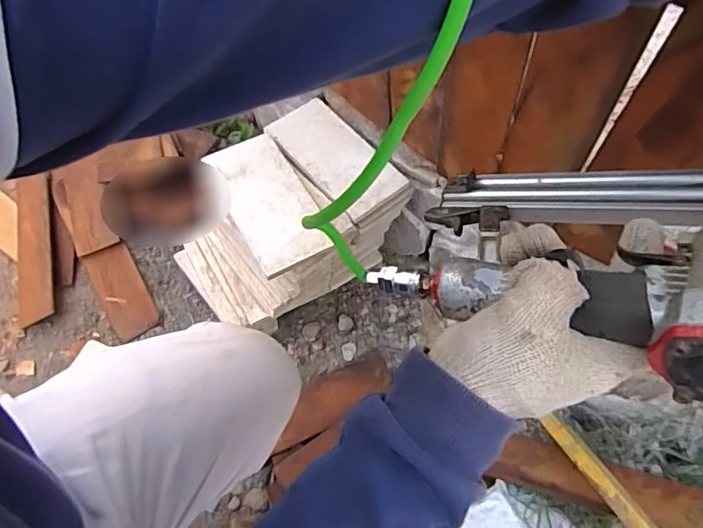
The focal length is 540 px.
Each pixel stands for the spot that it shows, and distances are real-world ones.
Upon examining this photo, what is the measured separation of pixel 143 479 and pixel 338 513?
0.729ft

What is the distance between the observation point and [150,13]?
176mm

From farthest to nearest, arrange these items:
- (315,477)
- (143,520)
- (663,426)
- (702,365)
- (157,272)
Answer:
(157,272)
(663,426)
(143,520)
(315,477)
(702,365)

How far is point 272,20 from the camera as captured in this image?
0.627 feet

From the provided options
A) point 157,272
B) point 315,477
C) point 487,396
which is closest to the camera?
point 487,396

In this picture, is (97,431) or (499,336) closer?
(499,336)

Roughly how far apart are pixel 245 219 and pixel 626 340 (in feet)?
1.573

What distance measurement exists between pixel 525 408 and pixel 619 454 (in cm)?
59.6

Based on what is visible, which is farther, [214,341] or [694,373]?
[214,341]

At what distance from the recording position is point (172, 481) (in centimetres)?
47.5

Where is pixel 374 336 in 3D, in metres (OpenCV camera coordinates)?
(0.036, 0.116, 0.877)

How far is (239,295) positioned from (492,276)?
0.551 m

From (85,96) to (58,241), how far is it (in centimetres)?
86.9

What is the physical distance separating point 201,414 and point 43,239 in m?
0.642

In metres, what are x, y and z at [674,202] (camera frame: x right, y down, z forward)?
(0.207, -0.039, 0.358)

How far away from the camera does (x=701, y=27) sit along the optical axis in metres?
0.344

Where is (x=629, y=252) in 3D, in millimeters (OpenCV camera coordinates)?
(171, -7, 342)

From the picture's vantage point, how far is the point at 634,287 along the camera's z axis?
0.311 m

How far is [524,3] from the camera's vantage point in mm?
224

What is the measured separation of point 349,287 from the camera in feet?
2.976

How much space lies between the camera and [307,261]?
66.6 centimetres

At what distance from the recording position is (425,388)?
32.4 cm
